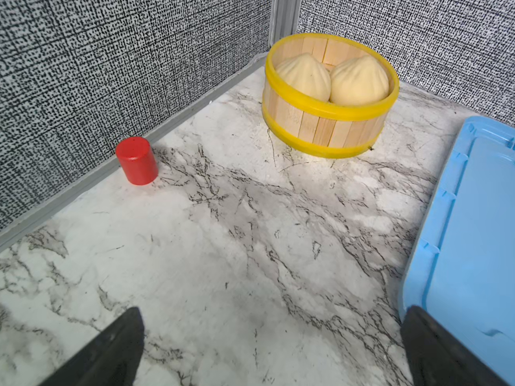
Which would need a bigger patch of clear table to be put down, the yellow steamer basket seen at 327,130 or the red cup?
the yellow steamer basket

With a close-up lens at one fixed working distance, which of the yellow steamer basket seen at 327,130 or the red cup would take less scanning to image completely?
the red cup

